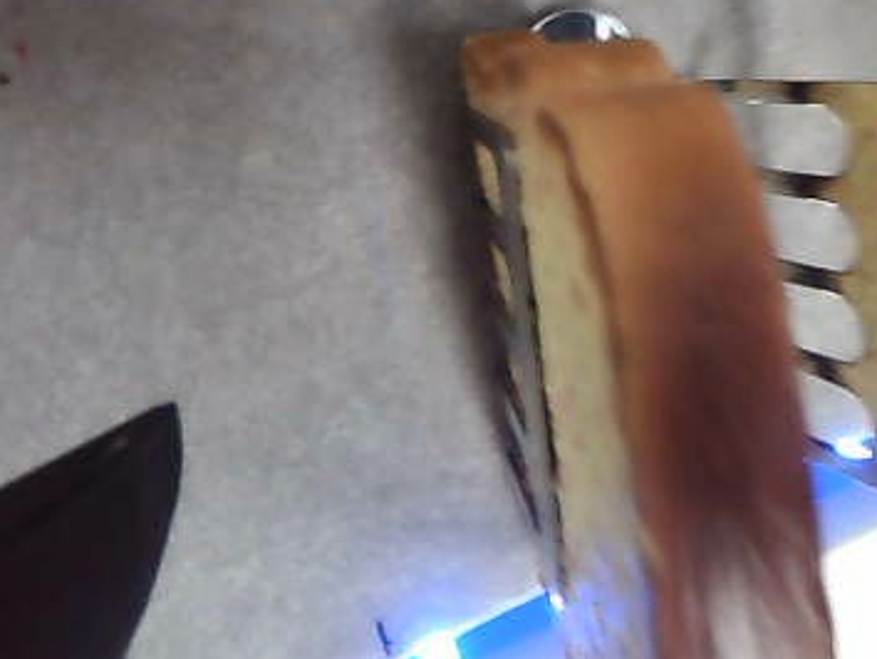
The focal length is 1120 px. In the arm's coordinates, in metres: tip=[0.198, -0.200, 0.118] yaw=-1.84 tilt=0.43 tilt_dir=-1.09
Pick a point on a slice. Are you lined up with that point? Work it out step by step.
Slice: at (670, 432)
Going straight down, the gripper lands at: (563, 434)
Error right in the picture ≈ 0.000 m
Error up in the picture ≈ 0.008 m
Picture right, in the arm's axes = (cos(yaw), sin(yaw)) = (cos(-1.84), sin(-1.84)) = (-0.266, -0.964)
Picture up, in the arm's axes = (-sin(yaw), cos(yaw)) = (0.964, -0.266)
Move = error right × picture right + error up × picture up = 0.000 × (-0.266, -0.964) + 0.008 × (0.964, -0.266) = (0.008, -0.002) m
New position = tip + move = (0.198, -0.200) + (0.008, -0.002) = (0.206, -0.202) m
Length of the move = √(0.008² + (-0.002)²) = 0.008 m
Lined up (within 0.02 m)? 0.008 < 0.02, so yes
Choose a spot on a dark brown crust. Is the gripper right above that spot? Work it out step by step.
Dark brown crust: at (680, 355)
Going straight down, the gripper lands at: (563, 434)
Error right in the picture ≈ 0.001 m
Error up in the picture ≈ 0.015 m
Picture right, in the arm's axes = (cos(yaw), sin(yaw)) = (cos(-1.84), sin(-1.84)) = (-0.266, -0.964)
Picture up, in the arm's axes = (-sin(yaw), cos(yaw)) = (0.964, -0.266)
Move = error right × picture right + error up × picture up = 0.001 × (-0.266, -0.964) + 0.015 × (0.964, -0.266) = (0.014, -0.005) m
New position = tip + move = (0.198, -0.200) + (0.014, -0.005) = (0.212, -0.205) m
Length of the move = √(0.014² + (-0.005)²) = 0.015 m
Lined up (within 0.02 m)? 0.015 < 0.02, so yes
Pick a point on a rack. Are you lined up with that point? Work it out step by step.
Rack: at (848, 263)
Going straight down, the gripper lands at: (563, 434)
Error right in the picture ≈ 0.087 m
Error up in the picture ≈ 0.008 m
Picture right, in the arm's axes = (cos(yaw), sin(yaw)) = (cos(-1.84), sin(-1.84)) = (-0.266, -0.964)
Picture up, in the arm's axes = (-sin(yaw), cos(yaw)) = (0.964, -0.266)
Move = error right × picture right + error up × picture up = 0.087 × (-0.266, -0.964) + 0.008 × (0.964, -0.266) = (-0.015, -0.086) m
New position = tip + move = (0.198, -0.200) + (-0.015, -0.086) = (0.183, -0.286) m
Length of the move = √((-0.015)² + (-0.086)²) = 0.087 m
Lined up (within 0.02 m)? 0.087 ≥ 0.02, so no
